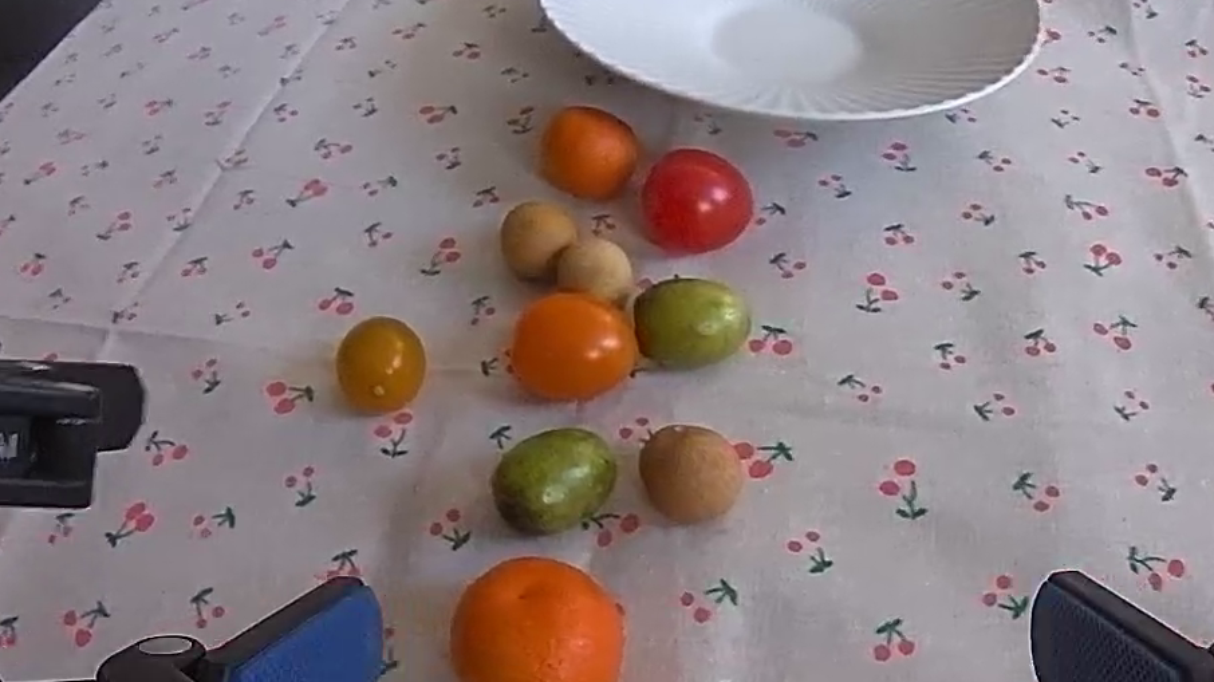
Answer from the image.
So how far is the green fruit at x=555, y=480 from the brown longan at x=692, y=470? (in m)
0.037 metres
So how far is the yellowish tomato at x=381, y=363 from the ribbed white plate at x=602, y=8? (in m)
0.195 metres
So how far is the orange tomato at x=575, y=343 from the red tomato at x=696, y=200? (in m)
0.073 metres
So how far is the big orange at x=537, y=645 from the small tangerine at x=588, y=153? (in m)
0.190 metres
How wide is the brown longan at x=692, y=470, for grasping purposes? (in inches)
1.1 inches
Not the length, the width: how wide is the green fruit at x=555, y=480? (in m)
0.036 metres
